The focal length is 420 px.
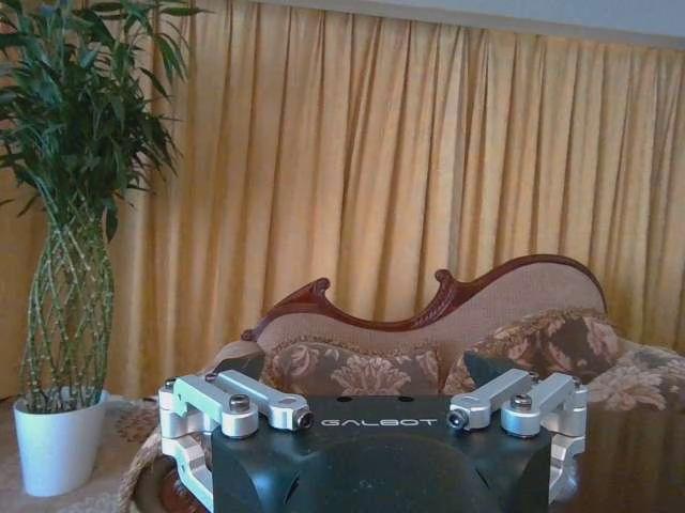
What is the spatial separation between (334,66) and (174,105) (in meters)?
0.919

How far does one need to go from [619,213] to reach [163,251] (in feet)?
9.044

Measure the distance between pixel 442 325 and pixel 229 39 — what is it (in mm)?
1928

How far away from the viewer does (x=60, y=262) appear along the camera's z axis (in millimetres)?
1663

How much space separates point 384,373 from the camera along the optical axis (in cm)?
168.3

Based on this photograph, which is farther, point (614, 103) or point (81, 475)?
point (614, 103)

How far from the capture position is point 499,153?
2.488 m

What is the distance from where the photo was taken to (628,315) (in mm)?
2571

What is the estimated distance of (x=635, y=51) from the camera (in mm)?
2535

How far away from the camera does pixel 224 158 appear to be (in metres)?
2.375

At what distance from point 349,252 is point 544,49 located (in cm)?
168.3

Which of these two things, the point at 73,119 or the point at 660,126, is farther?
the point at 660,126

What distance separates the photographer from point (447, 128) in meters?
2.434

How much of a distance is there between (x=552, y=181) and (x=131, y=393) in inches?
110.18

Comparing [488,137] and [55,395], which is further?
[488,137]

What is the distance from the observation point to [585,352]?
5.576 ft

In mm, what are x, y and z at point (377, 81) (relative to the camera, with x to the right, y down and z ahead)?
(192, -1043, 2423)

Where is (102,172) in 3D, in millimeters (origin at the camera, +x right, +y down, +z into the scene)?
(-961, -357, 1664)

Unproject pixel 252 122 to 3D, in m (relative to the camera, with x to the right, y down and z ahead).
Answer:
(-0.519, -0.792, 2.374)

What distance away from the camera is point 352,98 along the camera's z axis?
7.908ft

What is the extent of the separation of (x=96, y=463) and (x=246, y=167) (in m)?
1.635
